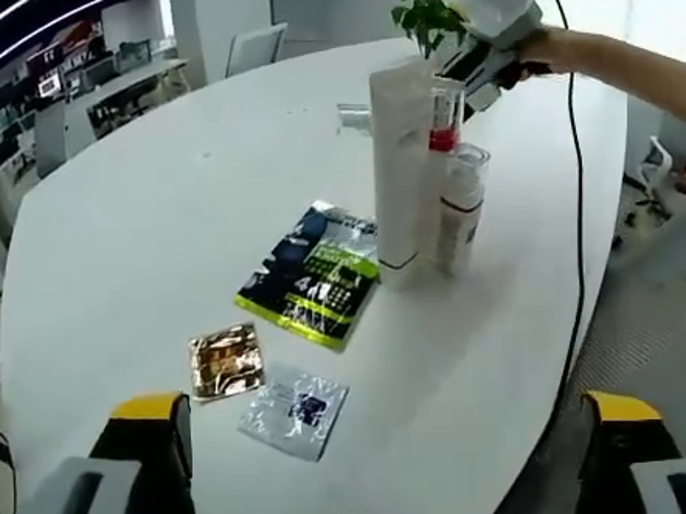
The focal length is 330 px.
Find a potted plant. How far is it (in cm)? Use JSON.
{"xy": [421, 14], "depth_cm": 83.3}
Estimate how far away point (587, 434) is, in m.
0.077
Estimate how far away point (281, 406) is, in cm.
21.3
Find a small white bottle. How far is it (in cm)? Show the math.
Location: (463, 190)
Endpoints: (440, 205), (480, 212)
Apparent span = sqrt((480 - 440)**2 + (212 - 205)**2) = 41 px
True span ~ 3.2 cm
Distance = focal length * true span / apparent span = 330 * 3.2 / 41 = 25.8 cm
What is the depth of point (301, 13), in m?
2.618
